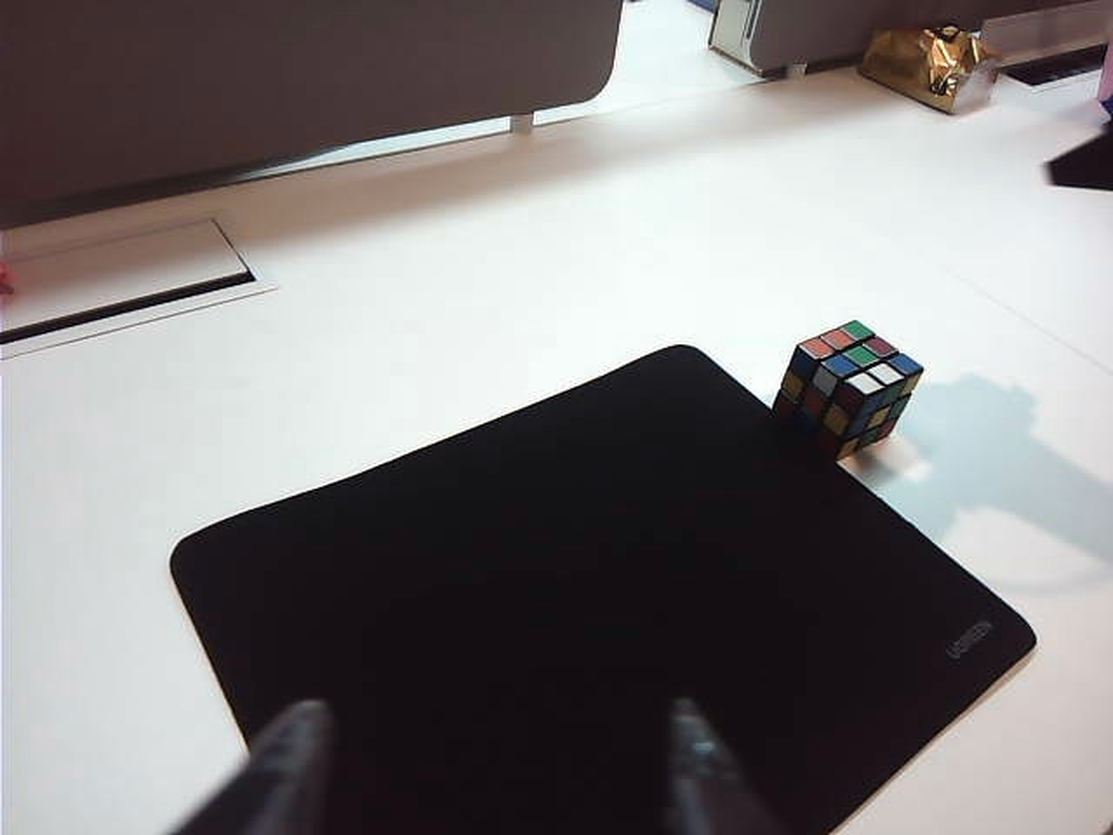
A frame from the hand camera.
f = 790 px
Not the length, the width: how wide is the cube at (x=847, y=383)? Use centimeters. about 8.3 cm
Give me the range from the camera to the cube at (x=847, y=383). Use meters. about 0.473 m
